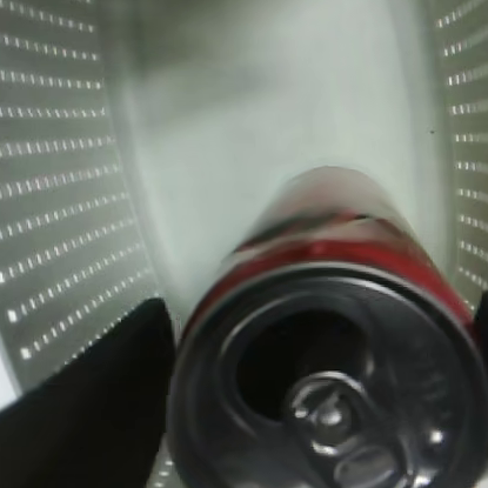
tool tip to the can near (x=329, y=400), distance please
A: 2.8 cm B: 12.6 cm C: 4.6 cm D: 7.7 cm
A: 2.8 cm

